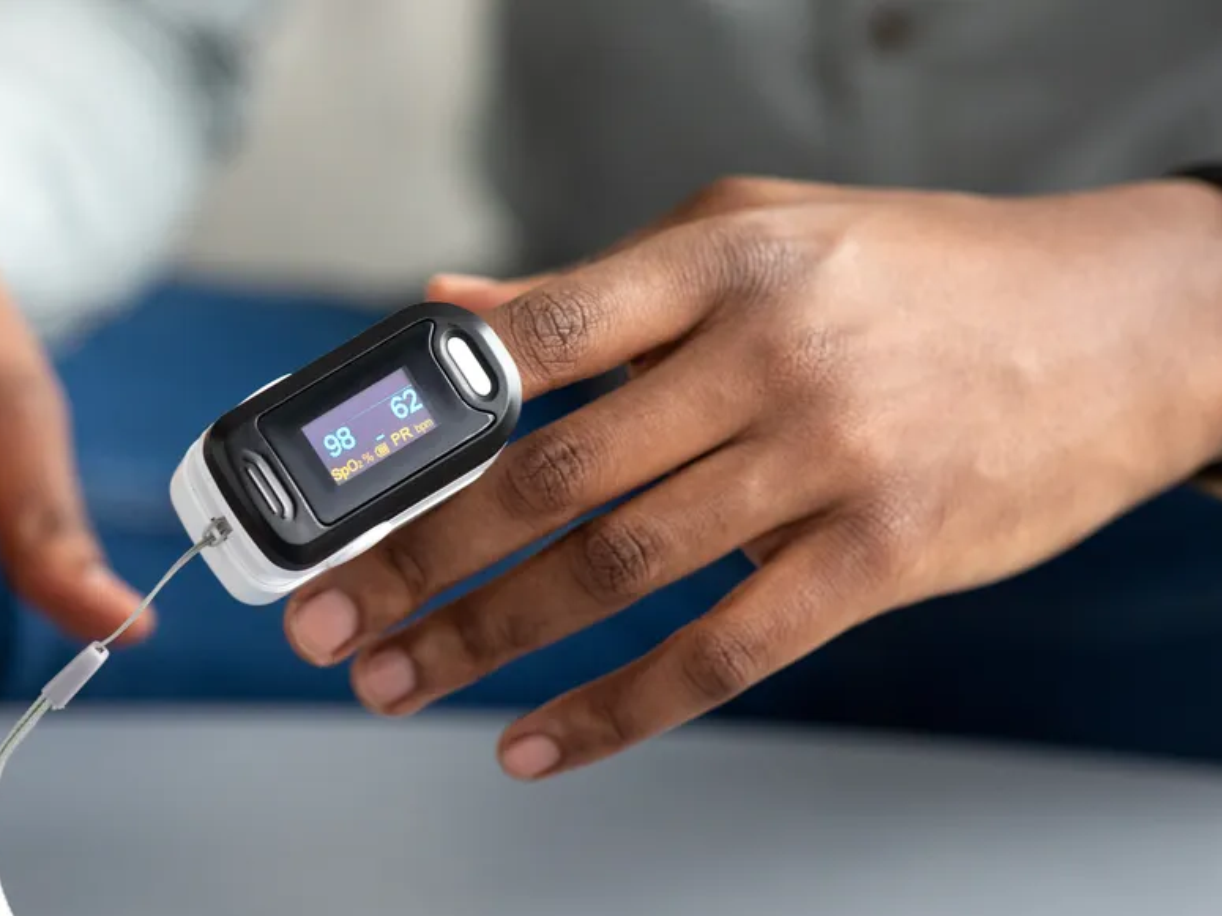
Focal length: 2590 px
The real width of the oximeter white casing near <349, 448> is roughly 0.028 m.
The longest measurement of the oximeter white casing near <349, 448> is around 0.055 m.
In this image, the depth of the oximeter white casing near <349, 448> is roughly 0.389 m.
